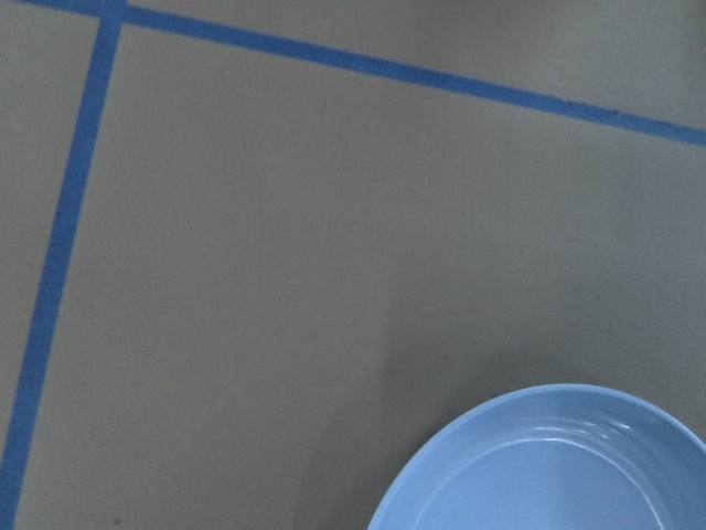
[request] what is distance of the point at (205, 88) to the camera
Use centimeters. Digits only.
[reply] 24.7
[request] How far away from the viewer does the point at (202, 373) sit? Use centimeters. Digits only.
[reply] 23.1
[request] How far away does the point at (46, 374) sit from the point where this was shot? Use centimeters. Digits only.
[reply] 22.0
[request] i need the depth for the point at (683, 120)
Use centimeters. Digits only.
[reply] 29.2
